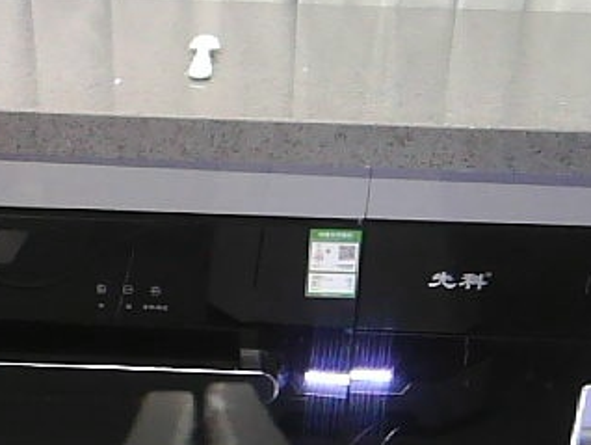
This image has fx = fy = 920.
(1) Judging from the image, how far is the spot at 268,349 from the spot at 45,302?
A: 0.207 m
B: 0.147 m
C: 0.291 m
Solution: A
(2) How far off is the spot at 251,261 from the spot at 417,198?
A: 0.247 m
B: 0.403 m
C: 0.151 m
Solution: C
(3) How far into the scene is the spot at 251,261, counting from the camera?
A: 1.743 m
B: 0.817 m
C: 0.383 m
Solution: B
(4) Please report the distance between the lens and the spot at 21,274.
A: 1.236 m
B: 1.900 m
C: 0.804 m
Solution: C
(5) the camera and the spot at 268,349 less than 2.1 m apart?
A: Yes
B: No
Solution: A
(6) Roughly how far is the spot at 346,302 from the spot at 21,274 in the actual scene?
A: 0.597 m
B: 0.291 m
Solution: B
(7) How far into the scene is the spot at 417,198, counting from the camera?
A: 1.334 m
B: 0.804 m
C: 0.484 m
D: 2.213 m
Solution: B
